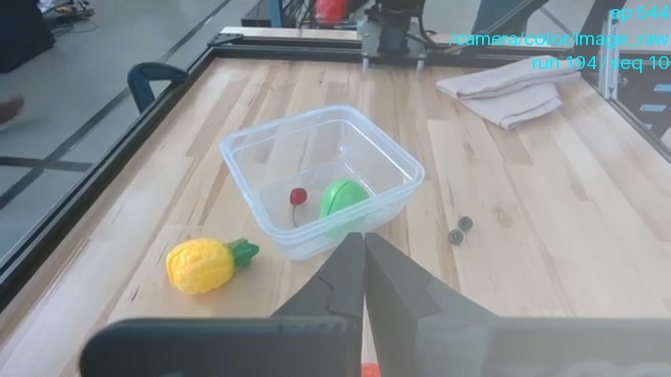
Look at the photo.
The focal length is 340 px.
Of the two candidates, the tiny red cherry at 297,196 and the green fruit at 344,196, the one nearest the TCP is the green fruit.
